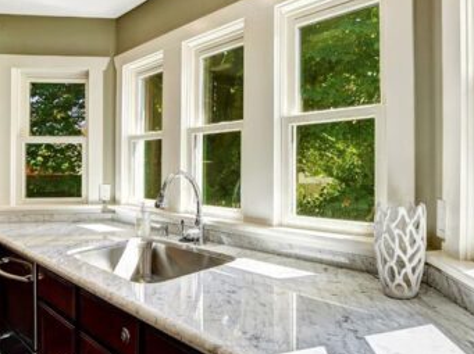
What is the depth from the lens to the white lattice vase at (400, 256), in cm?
115.2
